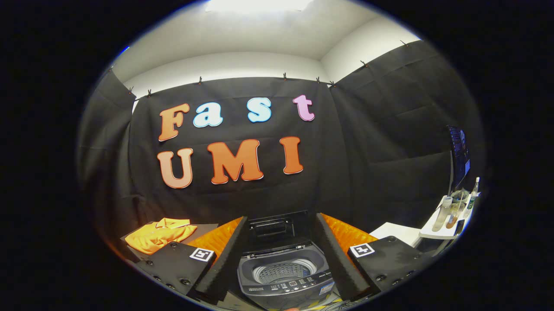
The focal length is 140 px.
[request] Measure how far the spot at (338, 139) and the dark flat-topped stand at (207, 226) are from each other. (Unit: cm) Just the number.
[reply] 128.4
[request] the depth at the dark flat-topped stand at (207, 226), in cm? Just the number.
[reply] 48.6
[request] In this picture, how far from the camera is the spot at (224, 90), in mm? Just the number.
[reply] 980
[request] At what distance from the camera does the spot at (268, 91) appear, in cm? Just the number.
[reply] 110.2
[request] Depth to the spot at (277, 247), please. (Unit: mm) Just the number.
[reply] 546
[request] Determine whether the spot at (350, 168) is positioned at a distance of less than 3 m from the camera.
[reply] yes
